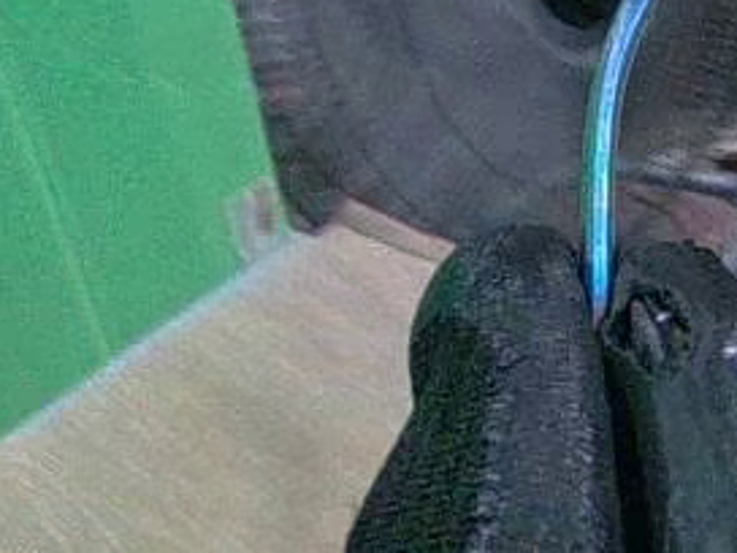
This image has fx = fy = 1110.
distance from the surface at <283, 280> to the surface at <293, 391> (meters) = 0.065
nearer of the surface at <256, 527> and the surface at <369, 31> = surface at <256, 527>
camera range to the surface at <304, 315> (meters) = 0.395
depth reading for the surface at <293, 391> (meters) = 0.362
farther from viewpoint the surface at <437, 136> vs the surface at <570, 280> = surface at <437, 136>
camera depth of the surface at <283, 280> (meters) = 0.416
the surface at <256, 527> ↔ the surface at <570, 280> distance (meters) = 0.247
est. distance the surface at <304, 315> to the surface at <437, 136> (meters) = 0.265
